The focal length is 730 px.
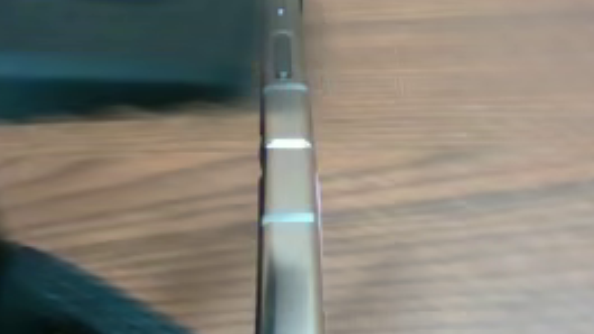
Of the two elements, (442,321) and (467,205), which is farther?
(467,205)

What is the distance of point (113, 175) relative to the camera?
0.370 meters

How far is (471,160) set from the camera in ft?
1.121

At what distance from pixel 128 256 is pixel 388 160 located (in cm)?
13.1

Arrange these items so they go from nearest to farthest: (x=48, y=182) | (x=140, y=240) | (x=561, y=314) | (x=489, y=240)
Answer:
(x=561, y=314), (x=489, y=240), (x=140, y=240), (x=48, y=182)

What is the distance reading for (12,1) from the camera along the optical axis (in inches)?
2.71

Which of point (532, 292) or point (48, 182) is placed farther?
point (48, 182)

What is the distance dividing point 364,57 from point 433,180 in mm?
89

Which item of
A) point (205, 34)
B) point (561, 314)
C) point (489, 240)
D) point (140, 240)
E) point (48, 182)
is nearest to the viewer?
point (205, 34)

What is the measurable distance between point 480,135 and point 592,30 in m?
0.092

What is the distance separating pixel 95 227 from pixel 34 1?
0.295m

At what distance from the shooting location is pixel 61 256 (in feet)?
1.131

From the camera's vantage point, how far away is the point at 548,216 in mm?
317

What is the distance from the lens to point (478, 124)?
353 mm

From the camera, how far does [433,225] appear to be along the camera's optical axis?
32.3cm

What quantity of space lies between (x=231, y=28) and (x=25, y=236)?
1.032 ft

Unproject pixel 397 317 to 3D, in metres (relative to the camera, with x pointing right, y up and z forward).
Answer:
(0.042, -0.063, 0.299)

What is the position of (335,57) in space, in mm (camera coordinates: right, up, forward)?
(21, 59, 396)

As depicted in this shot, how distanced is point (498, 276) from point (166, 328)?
0.183 m

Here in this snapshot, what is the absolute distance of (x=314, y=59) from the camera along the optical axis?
1.303 ft

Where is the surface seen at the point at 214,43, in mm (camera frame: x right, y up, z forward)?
(-8, 12, 70)

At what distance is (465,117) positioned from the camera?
357 millimetres
